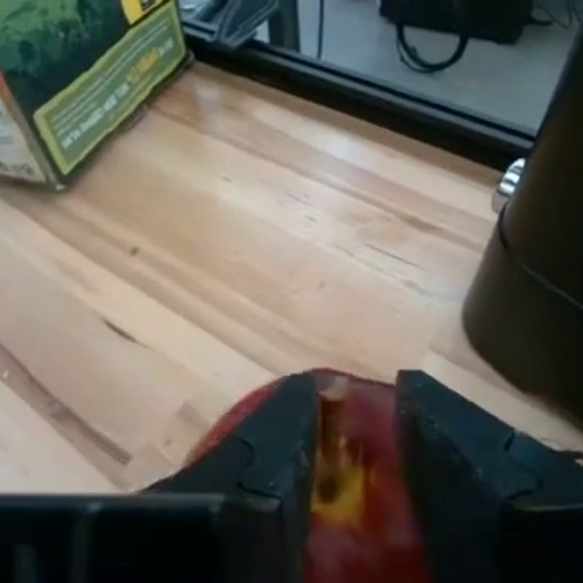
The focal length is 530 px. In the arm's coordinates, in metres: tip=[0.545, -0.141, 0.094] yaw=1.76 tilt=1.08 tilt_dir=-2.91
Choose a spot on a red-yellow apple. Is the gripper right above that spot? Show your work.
Red-yellow apple: at (340, 470)
Spot straight below the gripper: (362, 529)
Gap right in the picture ≈ -0.005 m
Gap up in the picture ≈ -0.017 m, ignoring height (the point only appears above the landing spot because of the viewpoint)
Picture right, in the arm's axes = (cos(yaw), sin(yaw)) = (cos(1.76), sin(1.76)) = (-0.188, 0.982)
Picture up, in the arm's axes = (-sin(yaw), cos(yaw)) = (-0.982, -0.188)
Move = gap right · picture right + gap up · picture up = -0.005 · (-0.188, 0.982) + (-0.017) · (-0.982, -0.188) = (0.018, -0.002) m
Target = tip + move = (0.545, -0.141) + (0.018, -0.002) = (0.563, -0.143) m
Length of the move = √(0.018² + (-0.002)²) = 0.018 m
Lined up (within 0.02 m)? 0.018 < 0.02, so yes
